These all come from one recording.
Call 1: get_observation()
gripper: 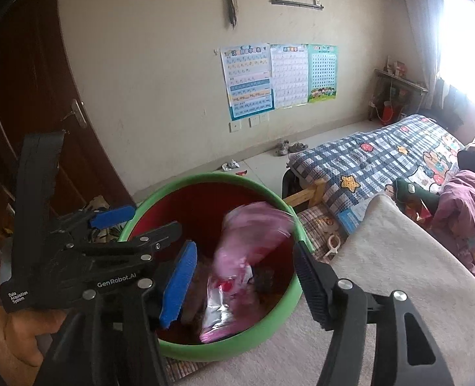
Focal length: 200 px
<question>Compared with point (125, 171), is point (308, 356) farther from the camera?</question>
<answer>no</answer>
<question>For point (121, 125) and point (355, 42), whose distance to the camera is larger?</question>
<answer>point (355, 42)</answer>
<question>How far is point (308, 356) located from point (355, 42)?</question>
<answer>2.35 m</answer>
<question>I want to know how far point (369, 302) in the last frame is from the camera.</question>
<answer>0.06 m</answer>
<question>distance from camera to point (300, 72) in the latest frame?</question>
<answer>1.41 m</answer>
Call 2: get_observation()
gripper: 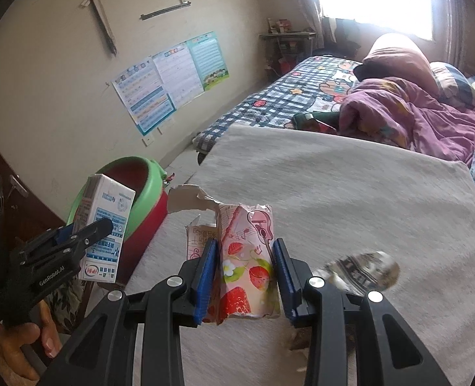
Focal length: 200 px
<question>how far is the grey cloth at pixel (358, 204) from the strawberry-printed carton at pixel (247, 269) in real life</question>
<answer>0.20 m</answer>
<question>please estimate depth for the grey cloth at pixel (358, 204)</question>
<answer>0.23 m</answer>
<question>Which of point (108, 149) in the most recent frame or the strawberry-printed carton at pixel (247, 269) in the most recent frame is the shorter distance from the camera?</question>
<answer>the strawberry-printed carton at pixel (247, 269) in the most recent frame</answer>
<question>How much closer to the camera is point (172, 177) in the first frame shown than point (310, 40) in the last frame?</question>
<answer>0.24 m</answer>
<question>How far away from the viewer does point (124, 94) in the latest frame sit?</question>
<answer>1.21 m</answer>
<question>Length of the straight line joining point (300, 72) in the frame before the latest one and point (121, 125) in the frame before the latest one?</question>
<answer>1.44 m</answer>
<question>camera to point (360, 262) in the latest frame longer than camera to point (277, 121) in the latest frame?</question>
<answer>no</answer>
